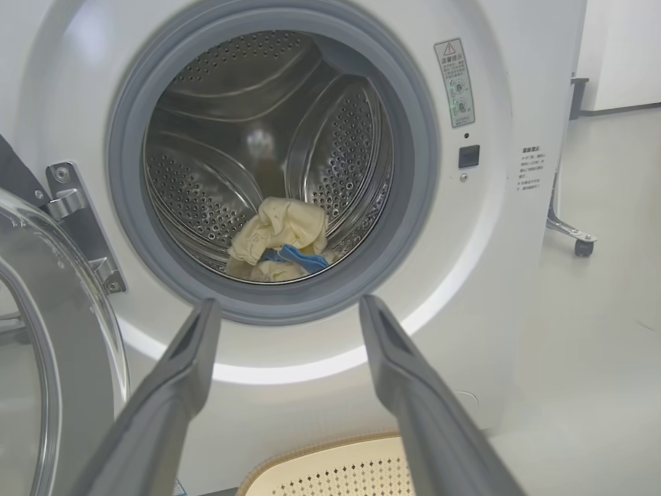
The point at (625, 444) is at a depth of 0.63 m.
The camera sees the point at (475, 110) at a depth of 0.36 m.
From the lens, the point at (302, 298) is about 0.42 m away.
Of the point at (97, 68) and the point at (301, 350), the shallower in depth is the point at (97, 68).
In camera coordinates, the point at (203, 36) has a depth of 0.29 m.
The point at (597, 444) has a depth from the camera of 0.63 m.
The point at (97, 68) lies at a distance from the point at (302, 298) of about 0.30 m.
